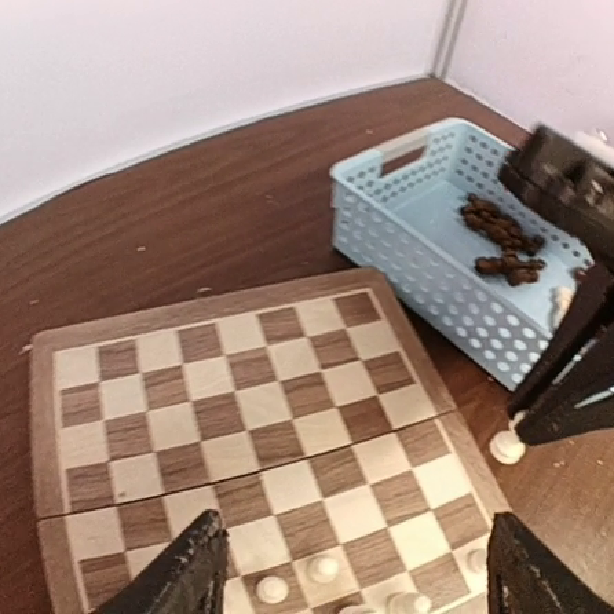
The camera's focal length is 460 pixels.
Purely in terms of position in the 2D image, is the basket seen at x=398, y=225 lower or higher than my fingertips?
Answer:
Higher.
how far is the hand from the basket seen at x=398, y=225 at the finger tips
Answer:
Roughly 28.3 cm.
